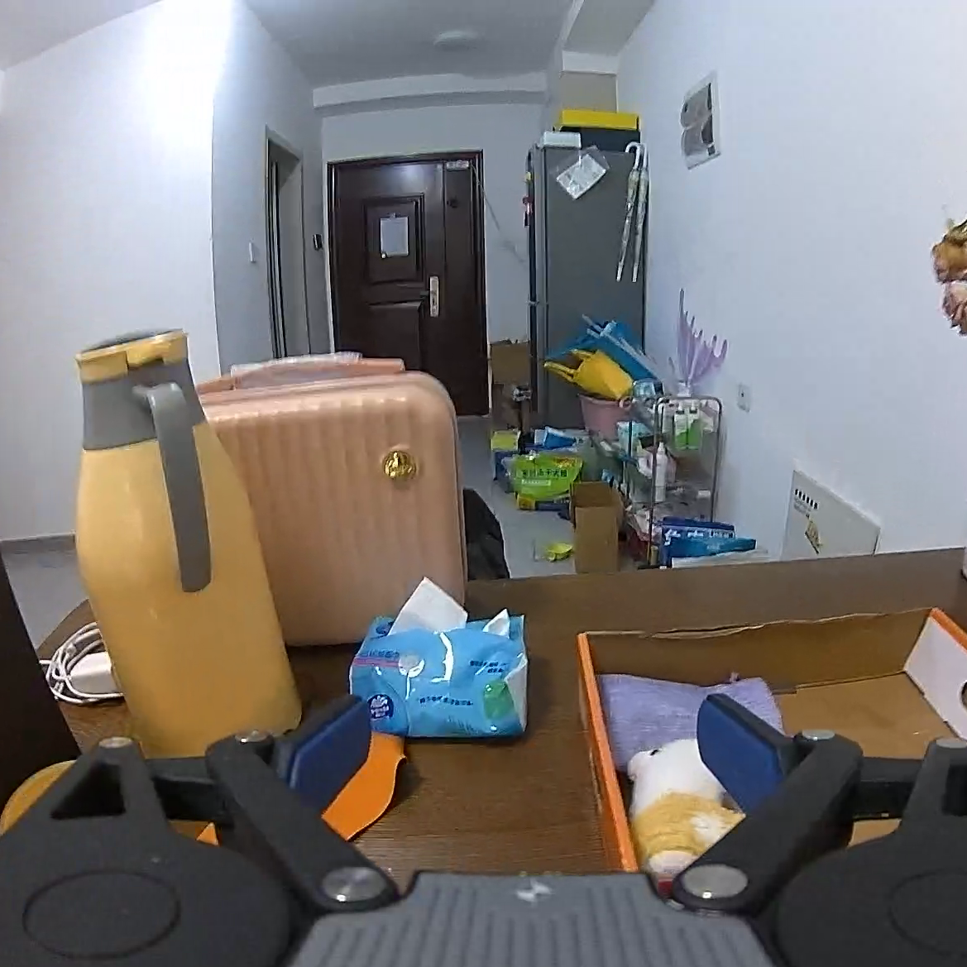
> Were the wrist camera rolled upside down about its lens axis, would the yellow-white soft toy show up to the right or left of the blue tissue pack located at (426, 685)?
Left
> Drag the yellow-white soft toy horizontally toward the nearest side edge of the frame. Which of its sides is at the back, right or left?
Left
> The cardboard box located at (895, 681) would linger in the frame longest under a pan in which direction, left or right?
Right
